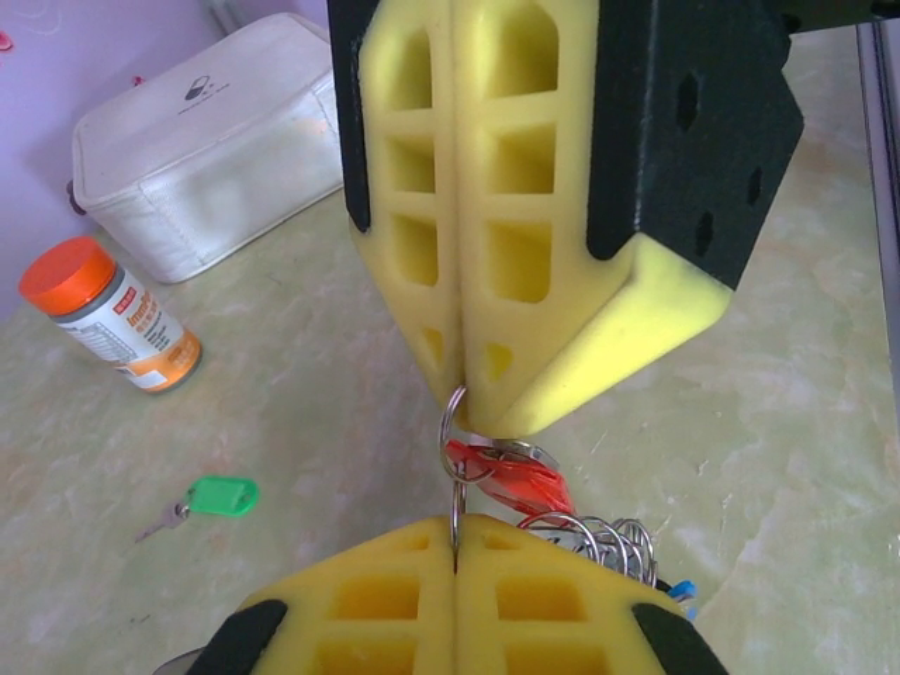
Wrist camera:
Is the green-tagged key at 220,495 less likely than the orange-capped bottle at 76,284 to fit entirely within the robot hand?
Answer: No.
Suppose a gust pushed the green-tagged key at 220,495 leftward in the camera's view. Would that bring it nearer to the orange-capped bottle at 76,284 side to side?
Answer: Yes.
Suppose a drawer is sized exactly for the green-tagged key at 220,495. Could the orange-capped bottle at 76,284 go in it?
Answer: No.
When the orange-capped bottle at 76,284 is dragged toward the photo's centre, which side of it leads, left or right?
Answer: Right.
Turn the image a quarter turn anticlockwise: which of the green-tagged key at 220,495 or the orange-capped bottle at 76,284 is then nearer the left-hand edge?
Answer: The orange-capped bottle.
